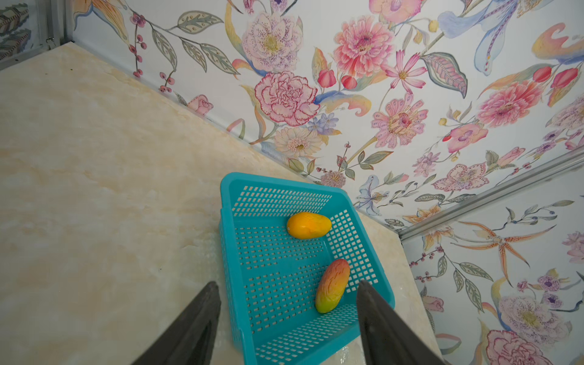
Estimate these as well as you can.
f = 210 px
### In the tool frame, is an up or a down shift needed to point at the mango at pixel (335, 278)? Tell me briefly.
You'd move down.

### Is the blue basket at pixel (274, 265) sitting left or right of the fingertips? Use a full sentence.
Horizontally, the blue basket at pixel (274, 265) is offset from the gripper to the left.

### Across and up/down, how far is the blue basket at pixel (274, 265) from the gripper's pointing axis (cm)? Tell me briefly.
You'd move 2.9 cm left and 24.1 cm down.

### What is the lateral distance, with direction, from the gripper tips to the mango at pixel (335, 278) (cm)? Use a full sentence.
The off-center distance of the mango at pixel (335, 278) from the gripper centerline is 9.6 cm right.

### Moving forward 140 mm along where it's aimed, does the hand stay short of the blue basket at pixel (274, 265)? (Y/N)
Y

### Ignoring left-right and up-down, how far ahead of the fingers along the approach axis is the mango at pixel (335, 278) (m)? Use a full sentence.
The approach depth from the fingertips to the mango at pixel (335, 278) is about 0.228 m.

